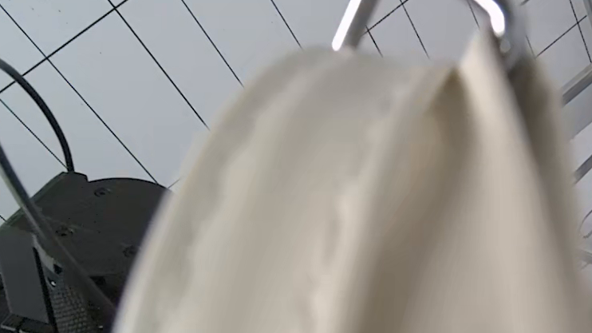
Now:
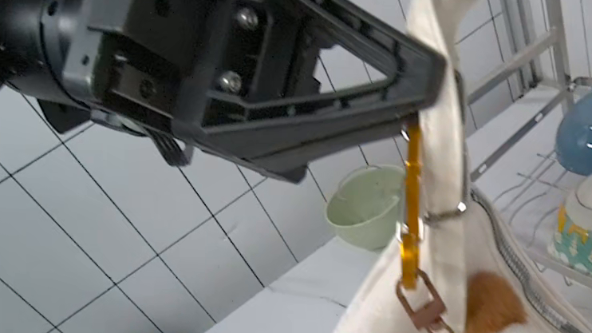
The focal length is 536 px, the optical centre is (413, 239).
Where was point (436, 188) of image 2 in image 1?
moved
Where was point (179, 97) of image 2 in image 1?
moved
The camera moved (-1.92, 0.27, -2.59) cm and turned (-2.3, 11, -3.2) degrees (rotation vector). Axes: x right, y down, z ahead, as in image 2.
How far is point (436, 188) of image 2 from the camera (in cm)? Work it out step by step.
Same point in image 1: it moved, so can't triangulate
Depth by eye ≈ 16.8 cm
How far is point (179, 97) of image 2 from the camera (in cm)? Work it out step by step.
Same point in image 1: it moved, so can't triangulate
Depth by eye ≈ 18.5 cm
